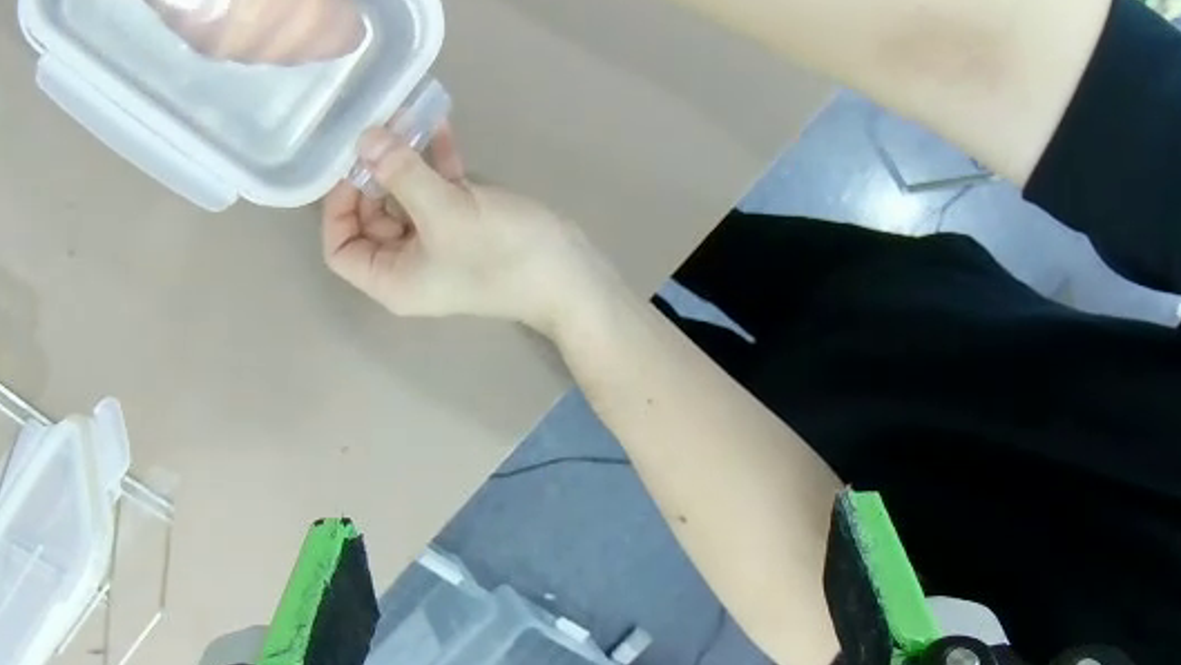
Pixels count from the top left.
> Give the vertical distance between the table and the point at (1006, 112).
About 0.269 meters
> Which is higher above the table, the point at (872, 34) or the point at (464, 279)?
The point at (872, 34)
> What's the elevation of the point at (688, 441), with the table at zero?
About 0.161 meters
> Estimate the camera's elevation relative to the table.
About 0.456 meters
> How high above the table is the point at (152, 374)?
About 0.000 meters
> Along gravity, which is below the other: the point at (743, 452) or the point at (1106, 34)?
The point at (743, 452)
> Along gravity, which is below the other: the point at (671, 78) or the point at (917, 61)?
The point at (671, 78)
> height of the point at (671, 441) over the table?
About 0.157 meters
